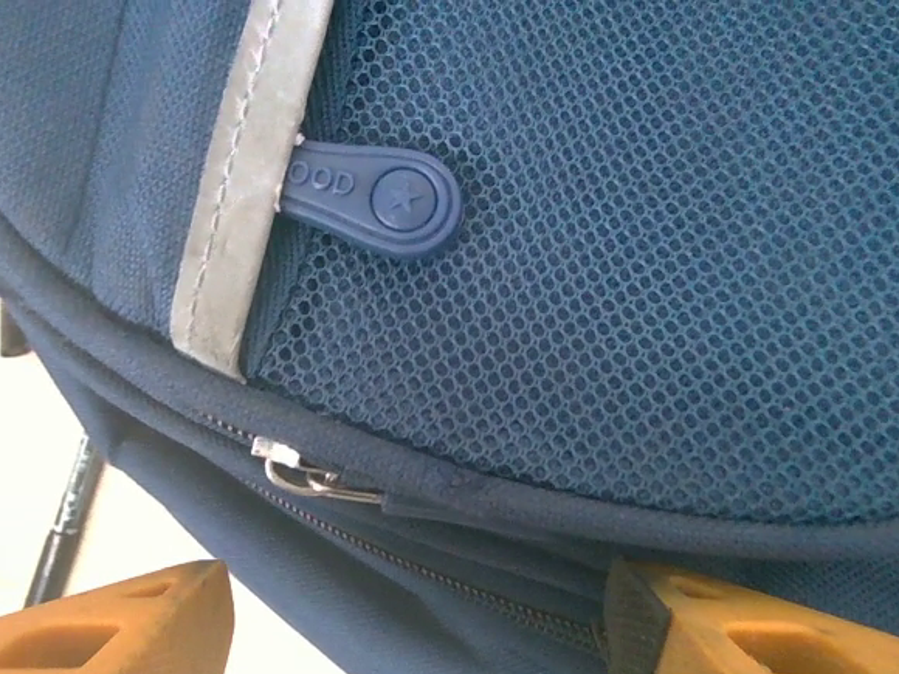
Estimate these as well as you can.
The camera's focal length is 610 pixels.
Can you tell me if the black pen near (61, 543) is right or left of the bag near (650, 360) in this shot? left
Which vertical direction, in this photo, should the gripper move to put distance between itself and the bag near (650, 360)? down
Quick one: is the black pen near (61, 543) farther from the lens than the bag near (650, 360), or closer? farther
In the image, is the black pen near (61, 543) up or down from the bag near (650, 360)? down
